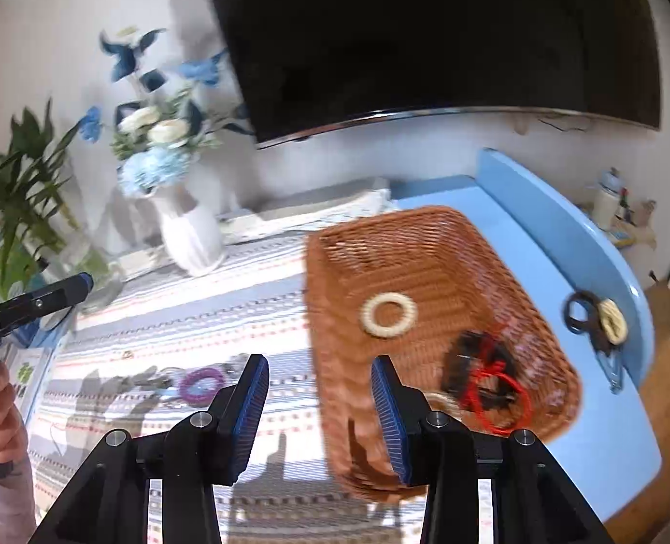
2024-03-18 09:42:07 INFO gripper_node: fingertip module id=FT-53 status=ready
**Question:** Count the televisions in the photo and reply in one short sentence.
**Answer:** There is one television.

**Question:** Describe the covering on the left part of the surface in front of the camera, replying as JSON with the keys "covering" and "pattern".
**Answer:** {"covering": "cloth", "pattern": "striped"}

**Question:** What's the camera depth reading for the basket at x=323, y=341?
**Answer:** 23.8 cm.

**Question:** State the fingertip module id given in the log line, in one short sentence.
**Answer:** The fingertip module id is FT-53.

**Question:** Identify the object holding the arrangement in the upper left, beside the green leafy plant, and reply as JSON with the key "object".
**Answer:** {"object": "white vase"}

